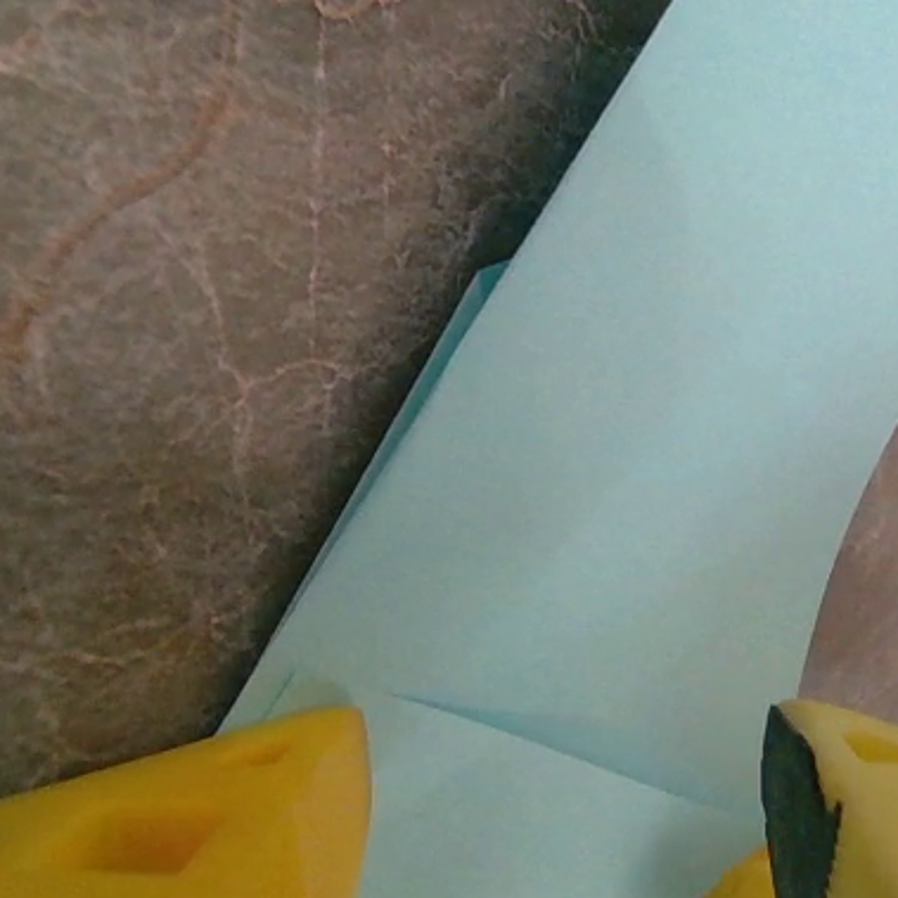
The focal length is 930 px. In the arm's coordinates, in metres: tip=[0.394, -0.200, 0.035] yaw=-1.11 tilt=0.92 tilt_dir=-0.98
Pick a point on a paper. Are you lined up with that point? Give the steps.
Paper: at (581, 565)
Where the gripper would land if lowered vertically: (443, 695)
Offset right in the picture: about 0.021 m
Offset up in the picture: about 0.007 m
Picture right, in the arm's axes = (cos(yaw), sin(yaw)) = (cos(-1.11), sin(-1.11)) = (0.445, -0.896)
Picture up, in the arm's axes = (-sin(yaw), cos(yaw)) = (0.896, 0.445)
Move = offset right * picture right + offset up * picture up = 0.021 * (0.445, -0.896) + 0.007 * (0.896, 0.445) = (0.016, -0.016) m
Goal = tip + move = (0.394, -0.200) + (0.016, -0.016) = (0.410, -0.216) m
Length of the move = sqrt(0.016^2 + (-0.016)^2) = 0.023 m
Lined up (within 0.02 m)? 0.023 >= 0.02, so no
